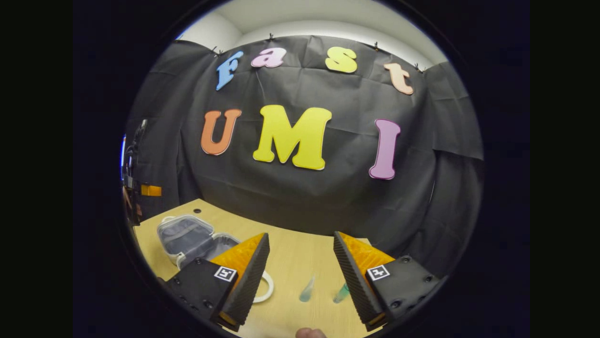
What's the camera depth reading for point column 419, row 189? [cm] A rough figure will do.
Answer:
I'd say 70 cm.
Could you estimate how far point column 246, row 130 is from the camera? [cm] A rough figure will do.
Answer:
That's 78 cm.
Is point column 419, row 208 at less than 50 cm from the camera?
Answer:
nope
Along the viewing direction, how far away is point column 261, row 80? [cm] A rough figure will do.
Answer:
Somewhere near 74 cm.
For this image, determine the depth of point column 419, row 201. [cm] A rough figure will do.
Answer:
The camera is 70 cm from point column 419, row 201.
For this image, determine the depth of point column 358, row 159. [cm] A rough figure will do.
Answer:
Approximately 73 cm.
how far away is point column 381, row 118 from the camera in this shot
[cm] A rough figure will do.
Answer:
71 cm from the camera.
